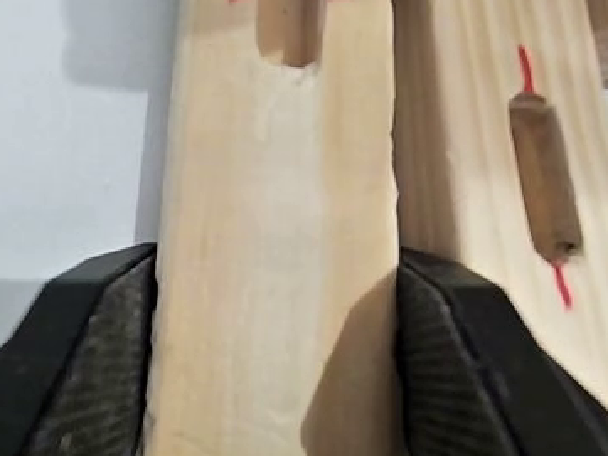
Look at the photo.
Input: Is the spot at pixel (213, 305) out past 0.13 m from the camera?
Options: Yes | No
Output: No
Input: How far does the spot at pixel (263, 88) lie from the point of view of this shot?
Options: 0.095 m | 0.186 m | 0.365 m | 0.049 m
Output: 0.095 m
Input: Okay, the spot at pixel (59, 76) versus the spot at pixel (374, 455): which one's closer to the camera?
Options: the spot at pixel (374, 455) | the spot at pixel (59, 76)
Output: the spot at pixel (374, 455)
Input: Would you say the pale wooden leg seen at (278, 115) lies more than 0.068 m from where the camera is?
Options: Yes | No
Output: Yes
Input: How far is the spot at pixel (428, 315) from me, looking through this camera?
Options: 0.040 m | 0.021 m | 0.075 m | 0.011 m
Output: 0.075 m
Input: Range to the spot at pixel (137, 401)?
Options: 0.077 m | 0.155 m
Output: 0.077 m
